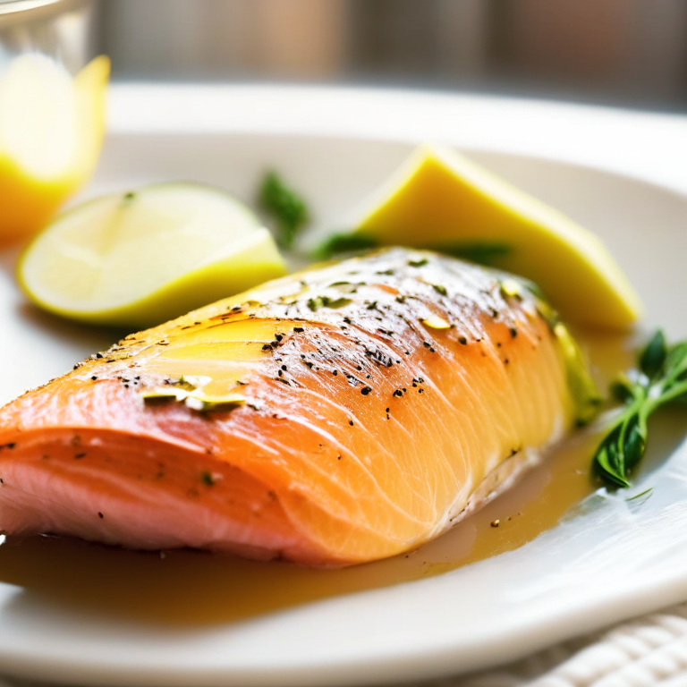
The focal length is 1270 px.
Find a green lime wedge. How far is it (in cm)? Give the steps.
Location: (148, 255)
Edge pixels: (17, 274), (272, 239)
Size in the image = √((272 - 17)² + (274 - 239)²) = 257 px
Actual size ≈ 5.4 cm
Distance = focal length × actual size / size in the image = 1270 × 5.4 / 257 = 26.7 cm
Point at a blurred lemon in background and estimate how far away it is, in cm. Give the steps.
Location: (496, 234)
Edge pixels: (380, 189), (638, 296)
Size in the image = √((638 - 380)² + (296 - 189)²) = 279 px
Actual size ≈ 6.2 cm
Distance = focal length × actual size / size in the image = 1270 × 6.2 / 279 = 28.2 cm
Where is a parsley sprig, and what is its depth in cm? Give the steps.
Location: (283, 208)
Edge pixels: (268, 173), (295, 238)
Size in the image = √((295 - 268)² + (238 - 173)²) = 70 px
Actual size ≈ 1.7 cm
Distance = focal length × actual size / size in the image = 1270 × 1.7 / 70 = 30.8 cm
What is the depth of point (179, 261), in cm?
26.5
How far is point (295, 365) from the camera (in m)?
0.208
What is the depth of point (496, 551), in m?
0.211
